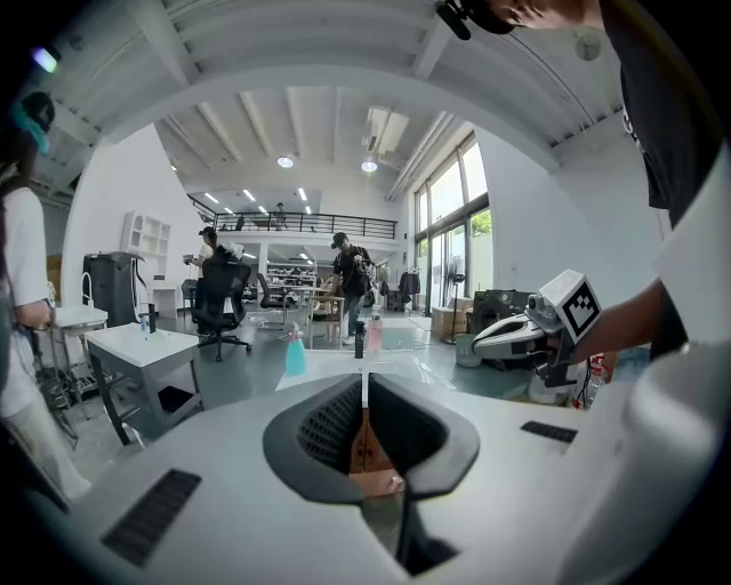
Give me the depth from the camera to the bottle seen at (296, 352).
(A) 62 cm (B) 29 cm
(A)
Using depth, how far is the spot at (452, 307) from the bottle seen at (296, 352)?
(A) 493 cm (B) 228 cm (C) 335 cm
(C)
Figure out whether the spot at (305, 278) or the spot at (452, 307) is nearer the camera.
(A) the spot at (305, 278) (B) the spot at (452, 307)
(B)
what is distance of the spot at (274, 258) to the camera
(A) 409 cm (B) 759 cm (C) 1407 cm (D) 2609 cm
(B)
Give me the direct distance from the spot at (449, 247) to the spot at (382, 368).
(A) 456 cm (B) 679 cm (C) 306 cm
(A)
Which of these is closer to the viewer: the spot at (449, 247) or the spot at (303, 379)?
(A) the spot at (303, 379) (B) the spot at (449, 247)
(A)
